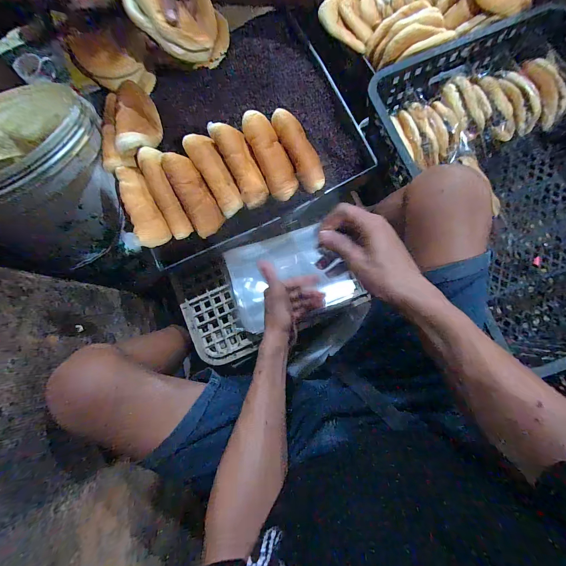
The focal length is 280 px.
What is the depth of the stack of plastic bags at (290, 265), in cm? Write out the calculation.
Endpoints: (238, 319), (356, 280)
Actual size ~ 24.0 cm
Size in the image = sqrt((356 - 238)**2 + (319 - 280)**2) = 124 px
Depth = focal length * actual size / size in the image = 280 * 24.0 / 124 = 54.2 cm
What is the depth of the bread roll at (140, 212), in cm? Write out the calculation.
Endpoints: (119, 166), (159, 245)
Actual size ~ 15.7 cm
Size in the image = sqrt((159 - 119)**2 + (245 - 166)**2) = 89 px
Depth = focal length * actual size / size in the image = 280 * 15.7 / 89 = 49.4 cm
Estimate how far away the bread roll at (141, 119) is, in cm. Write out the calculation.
Endpoints: (133, 82), (133, 157)
Actual size ~ 13.5 cm
Size in the image = 157 - 82 = 75 px
Depth = focal length * actual size / size in the image = 280 * 13.5 / 75 = 50.4 cm
